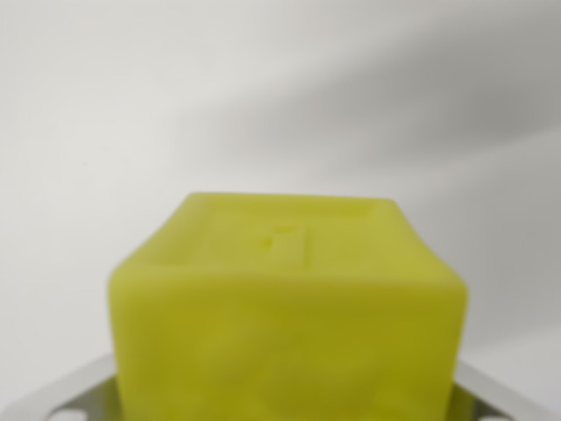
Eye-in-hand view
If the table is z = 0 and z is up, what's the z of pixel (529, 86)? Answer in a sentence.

It's 0 millimeters up.

